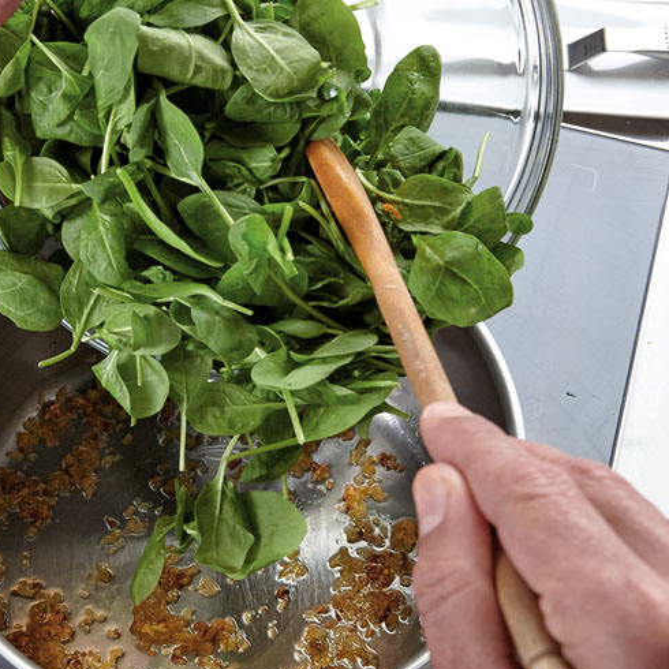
<question>What depth would a depth sensor at the camera report for the surface at (22, 418)? I need it in centimetres.</question>
<answer>68.7 centimeters</answer>
<question>What depth would a depth sensor at the camera report for the spinach leaf near (406, 98)? I need it in centimetres.</question>
<answer>53.8 centimeters</answer>
<question>What depth would a depth sensor at the camera report for the surface at (604, 123)? I need it in centimetres.</question>
<answer>75.1 centimeters</answer>
<question>What depth would a depth sensor at the camera report for the wooden spoon near (438, 389)? I need it in centimetres.</question>
<answer>45.0 centimeters</answer>
<question>What depth would a depth sensor at the camera report for the surface at (550, 348)? I need it in centimetres.</question>
<answer>69.7 centimeters</answer>
<question>What depth would a depth sensor at the camera report for the surface at (58, 107)? I need it in centimetres.</question>
<answer>50.3 centimeters</answer>
<question>Distance from the surface at (22, 418) to the wooden spoon near (438, 389)? I need it in centimetres.</question>
<answer>28.5 centimeters</answer>
<question>How much is the distance from the spinach leaf near (406, 98) to the surface at (550, 348)? I need it in centimetres.</question>
<answer>21.2 centimeters</answer>
